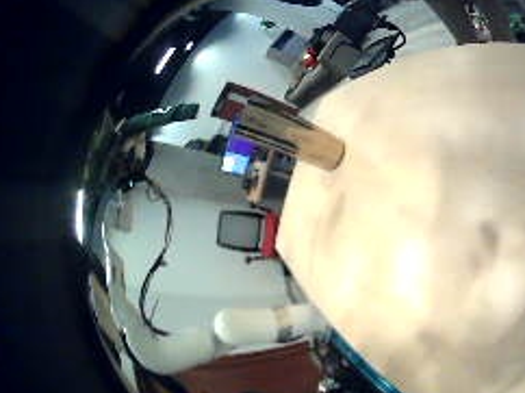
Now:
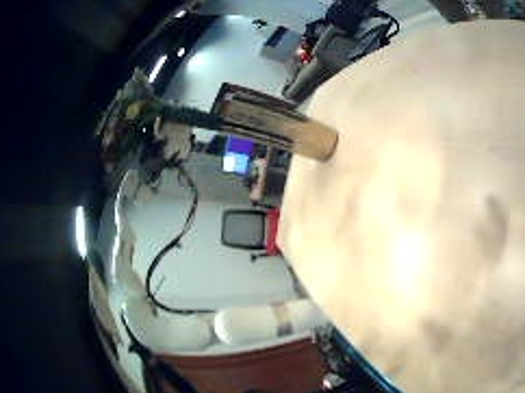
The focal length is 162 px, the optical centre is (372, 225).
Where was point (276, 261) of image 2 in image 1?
[272, 265]
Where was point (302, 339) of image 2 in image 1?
[297, 344]
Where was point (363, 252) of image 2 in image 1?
[365, 261]
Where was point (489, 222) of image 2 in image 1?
[483, 238]
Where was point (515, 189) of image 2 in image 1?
[508, 209]
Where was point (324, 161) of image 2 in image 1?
[329, 171]
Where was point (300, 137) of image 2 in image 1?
[306, 145]
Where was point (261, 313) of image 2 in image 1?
[260, 315]
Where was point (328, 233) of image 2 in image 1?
[331, 240]
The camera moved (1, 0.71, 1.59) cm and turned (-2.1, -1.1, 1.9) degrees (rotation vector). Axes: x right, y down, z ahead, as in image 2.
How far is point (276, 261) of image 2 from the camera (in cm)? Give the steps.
Match in image 1: (272, 265)
Lens distortion: too large to triangulate
Depth: about 219.6 cm
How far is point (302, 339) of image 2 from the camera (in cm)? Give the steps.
Match in image 1: (297, 344)
Lens distortion: too large to triangulate
Depth: about 132.5 cm
